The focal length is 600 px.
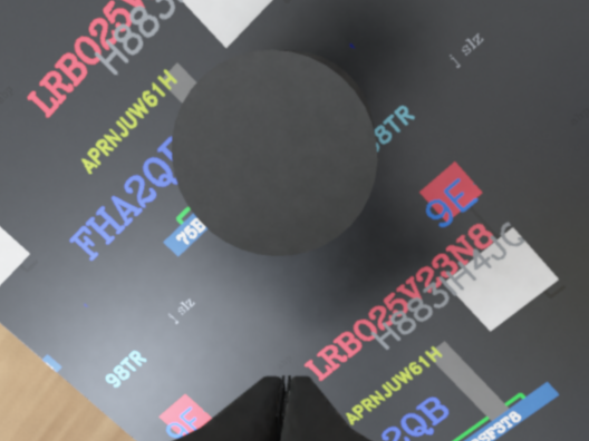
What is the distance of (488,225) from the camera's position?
0.133m

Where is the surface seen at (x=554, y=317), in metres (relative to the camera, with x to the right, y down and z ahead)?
(0.061, 0.023, 0.137)

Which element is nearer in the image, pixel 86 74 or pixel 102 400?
pixel 86 74

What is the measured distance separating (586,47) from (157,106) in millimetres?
91

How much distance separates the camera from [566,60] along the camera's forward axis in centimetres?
12.2

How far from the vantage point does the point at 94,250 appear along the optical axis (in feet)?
0.475

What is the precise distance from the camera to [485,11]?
0.121m

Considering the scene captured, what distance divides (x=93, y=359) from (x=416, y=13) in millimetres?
112

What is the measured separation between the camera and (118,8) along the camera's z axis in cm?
12.9

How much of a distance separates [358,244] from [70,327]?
2.94 inches

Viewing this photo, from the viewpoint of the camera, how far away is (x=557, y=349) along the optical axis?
0.139 metres

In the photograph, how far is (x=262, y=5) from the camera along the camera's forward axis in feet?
0.413

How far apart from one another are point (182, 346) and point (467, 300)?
0.071 metres

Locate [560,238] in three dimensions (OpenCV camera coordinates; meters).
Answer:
(0.060, 0.004, 0.132)

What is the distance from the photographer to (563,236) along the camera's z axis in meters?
0.132

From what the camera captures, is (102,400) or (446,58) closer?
(446,58)
